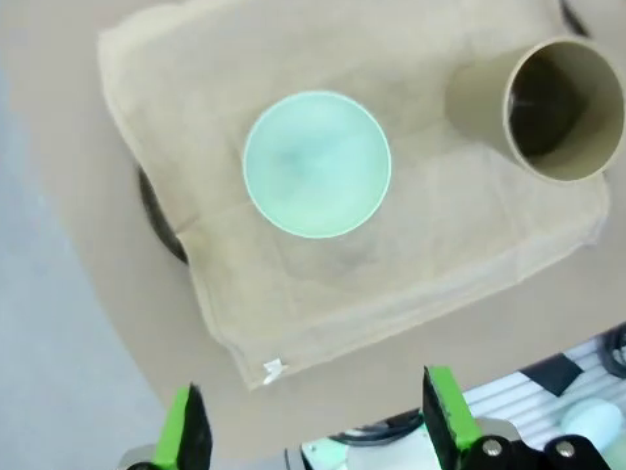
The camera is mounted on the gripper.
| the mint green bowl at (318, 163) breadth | 0.11m |
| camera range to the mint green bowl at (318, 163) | 0.39m |
